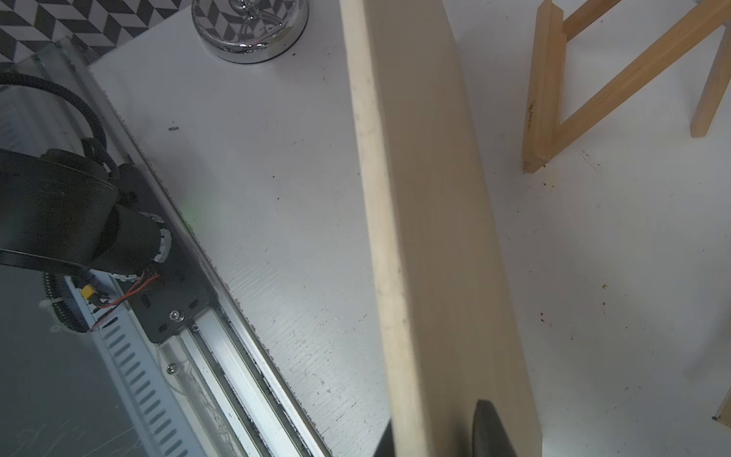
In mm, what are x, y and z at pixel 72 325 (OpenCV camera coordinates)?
(-300, 94, 395)

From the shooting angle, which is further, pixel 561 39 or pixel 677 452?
pixel 561 39

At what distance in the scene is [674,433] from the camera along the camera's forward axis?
0.28 metres

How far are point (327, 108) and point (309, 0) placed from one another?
17.3 centimetres

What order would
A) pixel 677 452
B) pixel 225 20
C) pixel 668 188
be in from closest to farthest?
pixel 677 452 → pixel 668 188 → pixel 225 20

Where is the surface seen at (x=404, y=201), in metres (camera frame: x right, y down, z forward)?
(0.011, -0.007, 0.087)

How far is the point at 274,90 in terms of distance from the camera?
453 millimetres

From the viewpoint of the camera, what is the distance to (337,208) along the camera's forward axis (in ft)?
1.30

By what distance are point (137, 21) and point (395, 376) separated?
0.60 meters

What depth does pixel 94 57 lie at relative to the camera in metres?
0.51

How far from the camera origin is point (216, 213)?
16.32 inches

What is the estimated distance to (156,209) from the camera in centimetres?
41.7

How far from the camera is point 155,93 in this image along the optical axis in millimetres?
476

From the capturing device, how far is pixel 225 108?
17.92 inches

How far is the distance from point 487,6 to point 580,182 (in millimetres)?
273

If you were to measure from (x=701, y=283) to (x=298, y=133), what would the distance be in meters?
0.50

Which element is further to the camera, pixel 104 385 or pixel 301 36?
pixel 301 36

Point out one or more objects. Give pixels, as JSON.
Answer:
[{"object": "wire stand", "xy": [250, 30]}]
